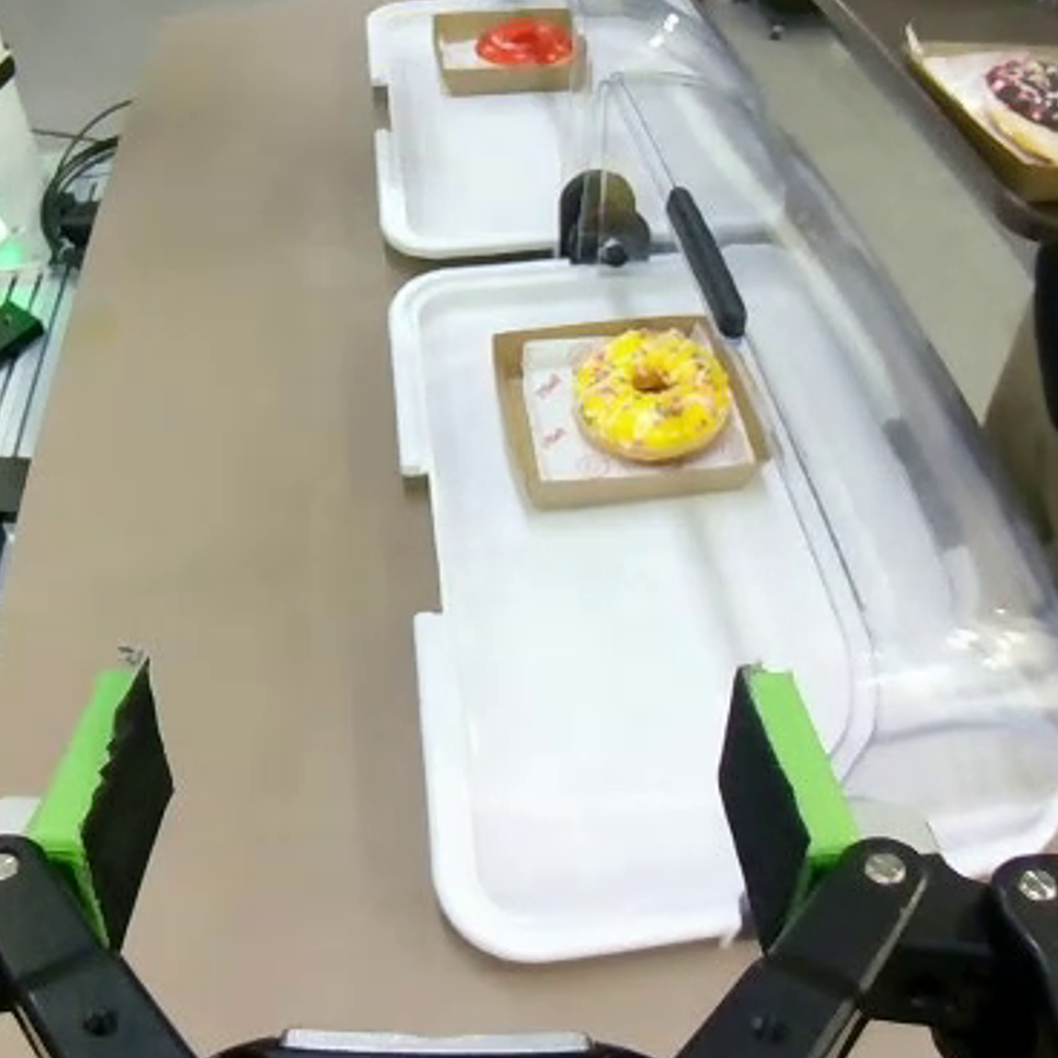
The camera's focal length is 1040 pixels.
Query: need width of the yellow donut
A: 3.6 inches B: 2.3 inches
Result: A
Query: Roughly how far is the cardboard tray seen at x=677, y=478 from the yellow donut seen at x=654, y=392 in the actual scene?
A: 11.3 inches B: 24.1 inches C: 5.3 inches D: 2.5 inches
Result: D
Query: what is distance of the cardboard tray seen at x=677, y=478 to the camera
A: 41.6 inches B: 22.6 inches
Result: B
